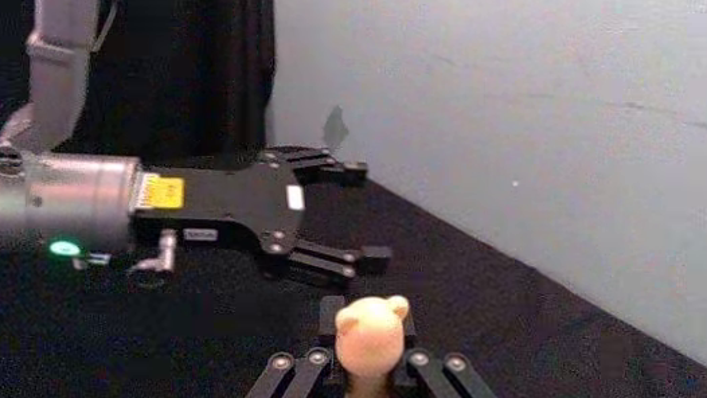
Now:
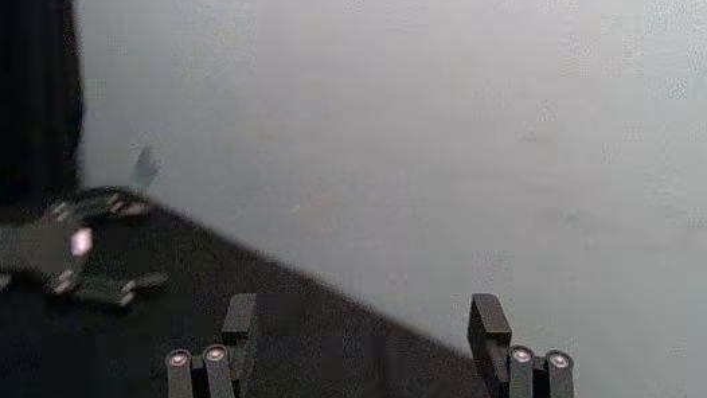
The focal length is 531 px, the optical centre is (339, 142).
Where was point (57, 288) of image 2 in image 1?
[271, 248]
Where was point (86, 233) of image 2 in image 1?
[298, 188]
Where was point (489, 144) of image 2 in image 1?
out of view
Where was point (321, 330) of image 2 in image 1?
[556, 334]
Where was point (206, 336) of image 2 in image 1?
[415, 321]
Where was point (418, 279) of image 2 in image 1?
[696, 287]
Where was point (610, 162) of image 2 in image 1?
out of view
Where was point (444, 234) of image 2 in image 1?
out of view
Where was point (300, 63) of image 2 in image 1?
[537, 4]
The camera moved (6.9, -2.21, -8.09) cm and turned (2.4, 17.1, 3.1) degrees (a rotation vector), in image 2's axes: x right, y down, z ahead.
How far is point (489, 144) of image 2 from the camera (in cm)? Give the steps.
Same point in image 1: out of view, so can't triangulate
Depth by eye ≈ 47.1 cm
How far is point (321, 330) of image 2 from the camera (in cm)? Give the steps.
Same point in image 1: (556, 334)
Lens distortion: small
Corrected for the turn = (556, 334) rotated by (-2.4, -17.1, -3.1) degrees = (398, 337)
Disparity in x = 398 - 321 = 77 px
Pixels from centre = 398 - 339 = 59 px
Depth = (focal length * move right - pixels from centre * move ahead) / disparity = (531 * 6.9 - 59 * (-8.09)) / 77 = (3663.9 - (-477.31)) / 77 = 4141.21 / 77 = 53.8 cm
